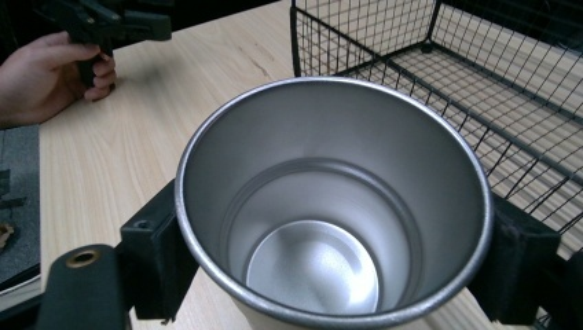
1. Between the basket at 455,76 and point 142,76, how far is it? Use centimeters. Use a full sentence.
The segment joining point 142,76 and the basket at 455,76 has a length of 39.9 cm.
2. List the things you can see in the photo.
There is a metal cup, a black wire basket, a light wooden table, black gripper fingers, and a hand holding a black device.
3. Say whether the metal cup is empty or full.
The metal cup is empty.
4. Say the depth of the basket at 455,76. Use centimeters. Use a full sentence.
Measured from the camera, the basket at 455,76 is 35.5 cm away.
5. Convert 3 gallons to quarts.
3 gallons is 12 quarts.
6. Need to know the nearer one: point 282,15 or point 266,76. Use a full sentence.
Of point 266,76 and point 282,15, the one nearer the lens is point 266,76.
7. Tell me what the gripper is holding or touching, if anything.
The gripper's black fingers are on either side of a metal cup and appear to be holding it.
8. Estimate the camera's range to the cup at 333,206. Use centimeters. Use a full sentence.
The depth of the cup at 333,206 is 12.5 cm.
